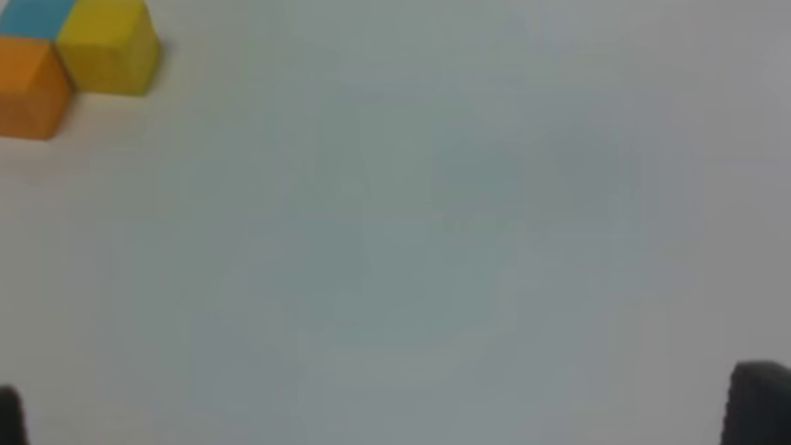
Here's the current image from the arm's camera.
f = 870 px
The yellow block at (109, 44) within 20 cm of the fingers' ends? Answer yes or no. no
